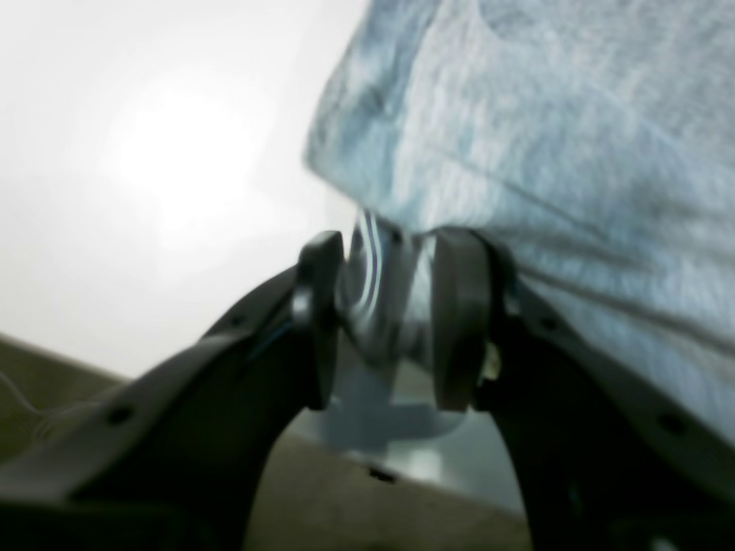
the surface at 570,52 camera distance (inches)	5
the surface at 316,89 camera distance (inches)	5
the surface at 555,158 camera distance (inches)	5
the surface at 264,71 camera distance (inches)	6
the surface at 337,47 camera distance (inches)	5
the surface at 317,42 camera distance (inches)	5
